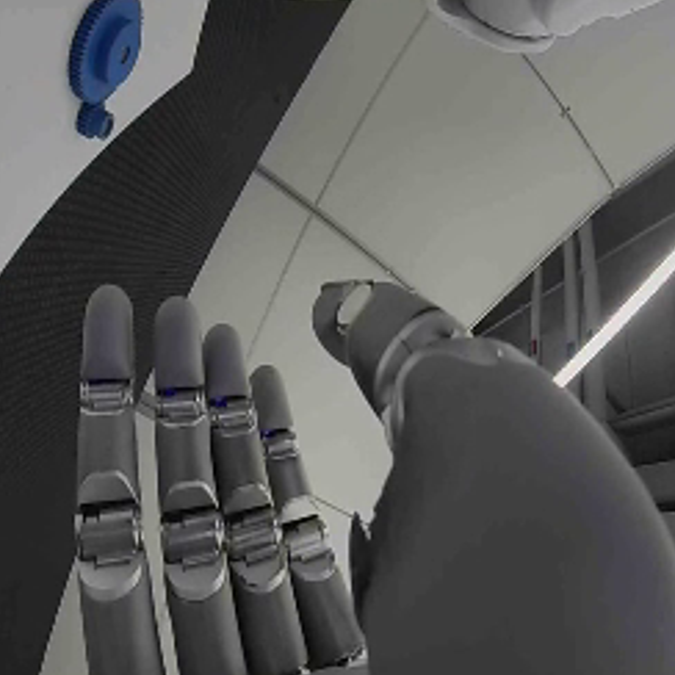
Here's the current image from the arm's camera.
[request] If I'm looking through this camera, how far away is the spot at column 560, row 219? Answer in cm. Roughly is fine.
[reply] Close to 154 cm.
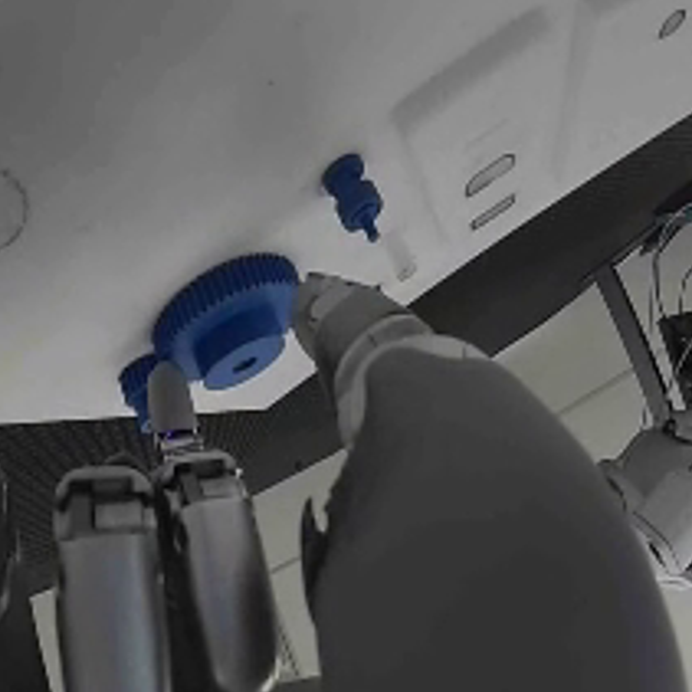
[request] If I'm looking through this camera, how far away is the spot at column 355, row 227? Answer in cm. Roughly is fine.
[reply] Close to 14 cm.
